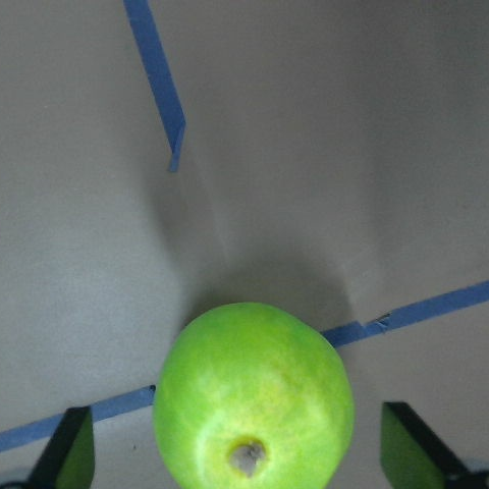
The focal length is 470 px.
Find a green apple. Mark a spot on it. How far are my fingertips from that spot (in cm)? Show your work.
Where the fingertips would meet: pixel (233, 415), depth ≈ 16.0 cm
Green apple: pixel (254, 412), depth ≈ 16.0 cm
Ahead = object depth - fingertip depth = 16.0 - 16.0 = 0.0 cm
Right of the fingertips ≈ 0.7 cm
Down from the fingertips ≈ -0.1 cm
Total distance = √(ahead² + right² + down²) = √(0.0² + 0.7² + (-0.1)²) = 0.7 cm
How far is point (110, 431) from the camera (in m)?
0.23
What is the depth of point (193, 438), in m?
0.16
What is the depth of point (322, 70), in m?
0.20
